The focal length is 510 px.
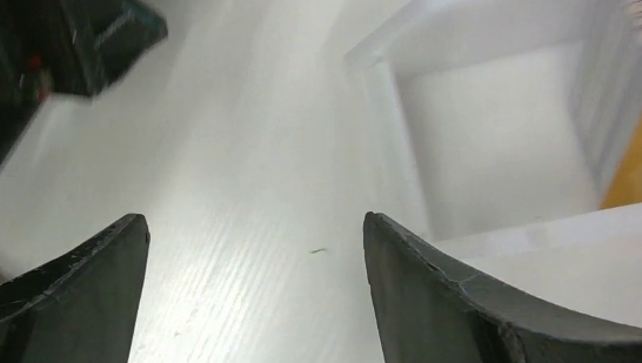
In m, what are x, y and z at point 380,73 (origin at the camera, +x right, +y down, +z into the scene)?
(0.030, -0.056, 0.267)

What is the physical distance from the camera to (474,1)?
233 millimetres

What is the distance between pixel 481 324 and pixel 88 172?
0.301 m

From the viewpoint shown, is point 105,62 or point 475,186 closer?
point 105,62

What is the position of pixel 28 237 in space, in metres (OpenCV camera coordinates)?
(-0.193, 0.038, 0.315)

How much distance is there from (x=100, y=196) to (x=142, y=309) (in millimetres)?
78

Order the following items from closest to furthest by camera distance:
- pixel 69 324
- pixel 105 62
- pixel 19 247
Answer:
1. pixel 69 324
2. pixel 105 62
3. pixel 19 247

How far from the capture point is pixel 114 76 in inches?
9.50

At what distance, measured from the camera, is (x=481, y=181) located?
0.292 metres

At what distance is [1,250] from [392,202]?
0.255 meters

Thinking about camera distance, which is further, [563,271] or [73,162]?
[73,162]

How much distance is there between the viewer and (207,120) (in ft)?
1.040

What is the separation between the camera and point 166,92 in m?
0.324

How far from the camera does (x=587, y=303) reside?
10.86 inches

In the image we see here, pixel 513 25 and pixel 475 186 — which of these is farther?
pixel 475 186

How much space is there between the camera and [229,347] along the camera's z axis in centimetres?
28.9

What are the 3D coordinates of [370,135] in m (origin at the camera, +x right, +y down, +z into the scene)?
(0.025, -0.024, 0.271)

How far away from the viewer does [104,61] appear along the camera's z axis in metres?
0.231

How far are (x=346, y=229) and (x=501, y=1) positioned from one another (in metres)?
0.140

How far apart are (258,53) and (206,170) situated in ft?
0.271

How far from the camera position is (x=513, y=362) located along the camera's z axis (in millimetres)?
66

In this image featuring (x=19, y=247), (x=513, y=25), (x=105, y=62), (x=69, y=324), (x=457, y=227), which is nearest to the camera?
(x=69, y=324)

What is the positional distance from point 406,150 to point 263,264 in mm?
106
